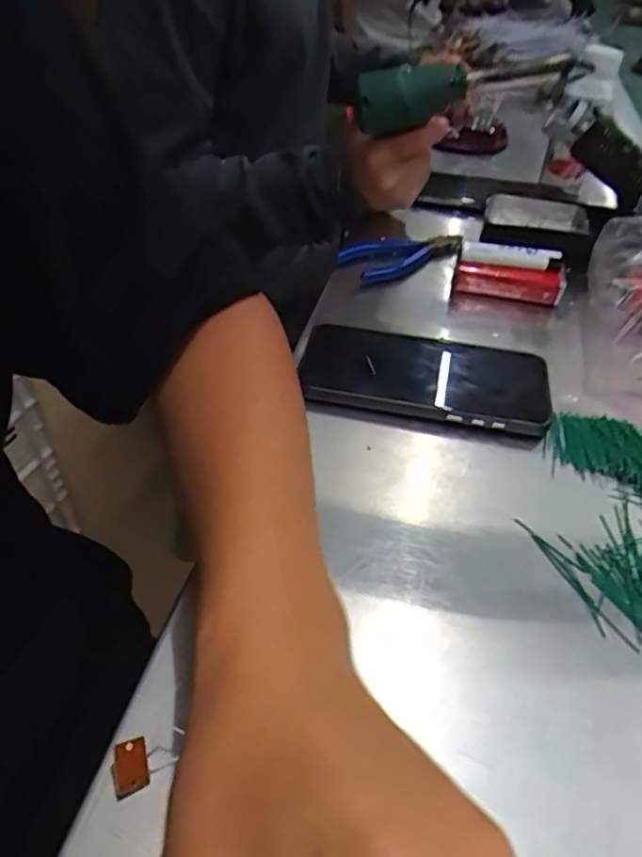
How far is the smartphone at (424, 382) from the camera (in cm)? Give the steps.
Edge pixels: (300, 358), (551, 400)
Actual size across the view ≈ 17.2 cm
Size in pixels = √((551 − 300)² + (400 − 358)²) = 254 px
Focal length ≈ 610 px
Distance from the camera = focal length × actual size ÷ size in pixels = 610 × 17.2 ÷ 254 = 41.3 cm
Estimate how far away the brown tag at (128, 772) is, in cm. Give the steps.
Edge pixels: (125, 740), (133, 794)
Actual size across the view ≈ 2.0 cm
Size in pixels = √((133 − 125)² + (794 − 740)²) = 55 px
Distance from the camera = focal length × actual size ÷ size in pixels = 610 × 2.0 ÷ 55 = 22.2 cm
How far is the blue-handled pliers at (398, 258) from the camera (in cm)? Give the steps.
Edge pixels: (336, 265), (461, 245)
Actual size across the view ≈ 11.2 cm
Size in pixels = √((461 − 336)² + (265 − 245)²) = 127 px
Distance from the camera = focal length × actual size ÷ size in pixels = 610 × 11.2 ÷ 127 = 53.8 cm
